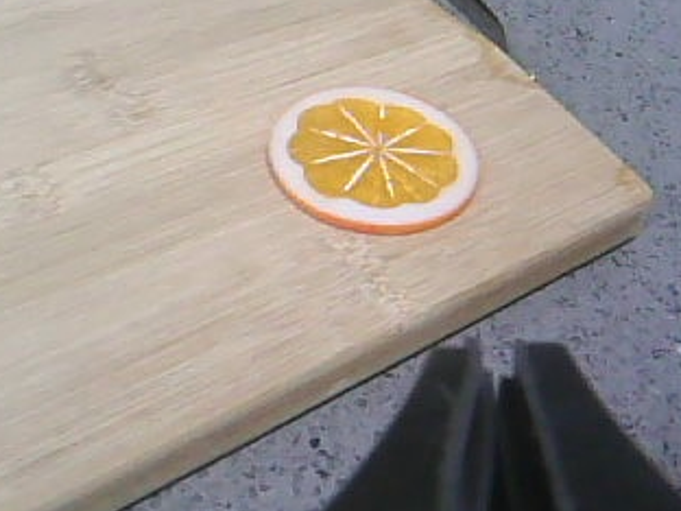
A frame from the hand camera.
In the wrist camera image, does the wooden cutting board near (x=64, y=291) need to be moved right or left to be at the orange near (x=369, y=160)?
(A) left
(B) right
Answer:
(B) right
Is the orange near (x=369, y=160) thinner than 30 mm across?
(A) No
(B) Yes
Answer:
(A) No
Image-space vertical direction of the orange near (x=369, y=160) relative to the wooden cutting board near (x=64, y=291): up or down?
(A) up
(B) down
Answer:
(A) up
